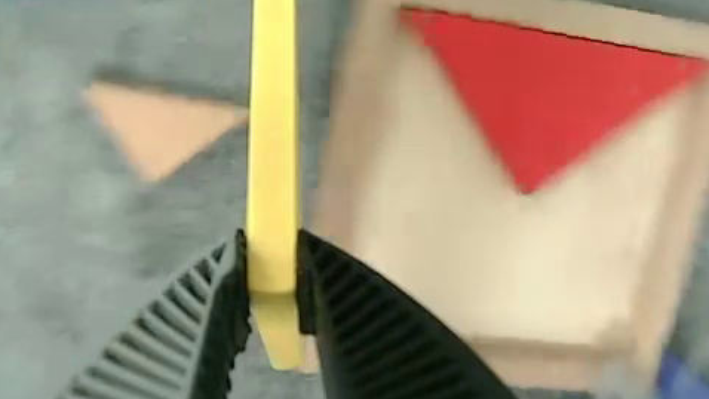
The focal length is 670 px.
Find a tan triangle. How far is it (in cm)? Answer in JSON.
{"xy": [159, 128], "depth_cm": 18.5}
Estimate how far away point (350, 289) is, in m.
0.111
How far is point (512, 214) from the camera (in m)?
0.199
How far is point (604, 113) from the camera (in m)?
0.193
